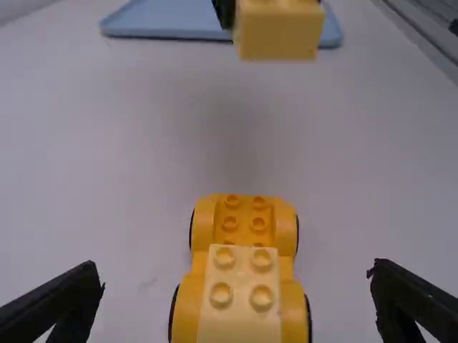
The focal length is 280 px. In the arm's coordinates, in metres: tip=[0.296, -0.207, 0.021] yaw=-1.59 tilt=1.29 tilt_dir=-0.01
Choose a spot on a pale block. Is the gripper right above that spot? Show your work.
Pale block: pixel (241, 299)
Where the gripper would land: (238, 303)
Offset right in the picture ≈ 0.001 m
Offset up in the picture ≈ 0.002 m
Picture right, in the arm's axes = (cos(yaw), sin(yaw)) = (cos(-1.59), sin(-1.59)) = (-0.019, -1.000)
Picture up, in the arm's axes = (-sin(yaw), cos(yaw)) = (1.000, -0.019)
Move = offset right × picture right + offset up × picture up = 0.001 × (-0.019, -1.000) + 0.002 × (1.000, -0.019) = (0.002, -0.001) m
Goal = tip + move = (0.296, -0.207) + (0.002, -0.001) = (0.298, -0.208) m
Distance to move = √(0.002² + (-0.001)²) = 0.002 m
Lined up (within 0.02 m)? 0.002 < 0.02, so yes
